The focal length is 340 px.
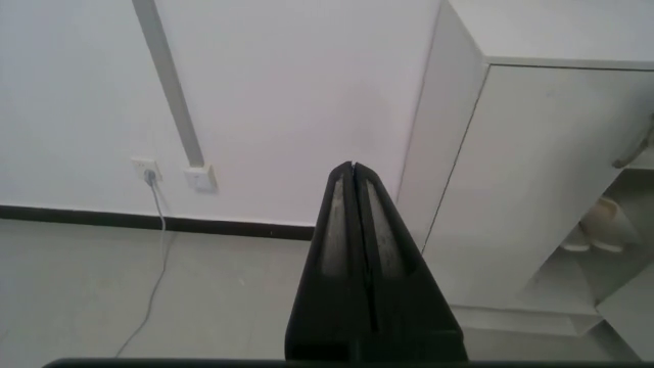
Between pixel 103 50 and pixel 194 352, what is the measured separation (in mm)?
827

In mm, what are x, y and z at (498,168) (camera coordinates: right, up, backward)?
(286, 35, -556)

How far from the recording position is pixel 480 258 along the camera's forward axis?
29.19 inches

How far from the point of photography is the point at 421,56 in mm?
744

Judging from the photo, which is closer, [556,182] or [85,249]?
[556,182]

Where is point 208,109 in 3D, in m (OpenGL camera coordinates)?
(-0.306, 0.207, -0.877)

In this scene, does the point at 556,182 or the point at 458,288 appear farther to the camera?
the point at 458,288

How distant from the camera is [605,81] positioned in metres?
0.443

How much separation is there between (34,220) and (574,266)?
6.123 ft

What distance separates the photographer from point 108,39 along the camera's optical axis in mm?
769

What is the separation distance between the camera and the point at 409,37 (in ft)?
2.346

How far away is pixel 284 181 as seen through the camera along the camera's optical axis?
1036mm

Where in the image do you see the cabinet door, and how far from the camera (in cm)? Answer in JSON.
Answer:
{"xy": [531, 184], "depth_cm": 57.8}

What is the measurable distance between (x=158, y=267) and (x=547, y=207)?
44.56 inches

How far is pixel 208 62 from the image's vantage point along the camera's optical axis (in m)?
0.788

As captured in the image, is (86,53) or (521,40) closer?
(521,40)

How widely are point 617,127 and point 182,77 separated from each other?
2.839 feet

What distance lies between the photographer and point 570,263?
1.010 m
